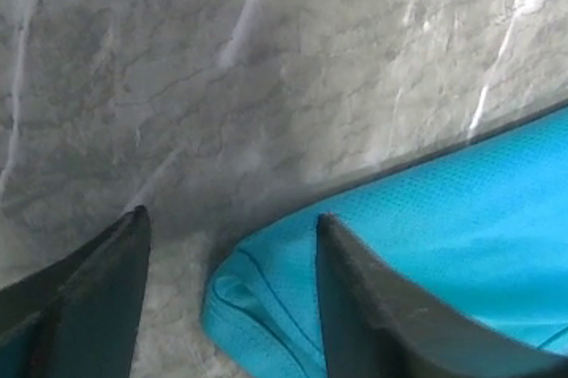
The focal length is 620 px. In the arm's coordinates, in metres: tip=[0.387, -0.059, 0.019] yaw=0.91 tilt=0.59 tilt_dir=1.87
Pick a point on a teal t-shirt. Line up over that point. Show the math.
Teal t-shirt: pixel (265, 291)
Where the gripper would land: (216, 206)
Offset right in the image ≈ 0.011 m
Offset up in the image ≈ -0.026 m
Image right, in the arm's axes = (cos(yaw), sin(yaw)) = (cos(0.91), sin(0.91)) = (0.614, 0.790)
Image up, in the arm's axes = (-sin(yaw), cos(yaw)) = (-0.790, 0.614)
Move = offset right × image right + offset up × image up = 0.011 × (0.614, 0.790) + (-0.026) × (-0.790, 0.614) = (0.027, -0.007) m
New position = tip + move = (0.387, -0.059) + (0.027, -0.007) = (0.414, -0.066) m
Distance to move = √(0.027² + (-0.007)²) = 0.028 m
Lined up before moving (within 0.02 m)? 0.028 ≥ 0.02, so no
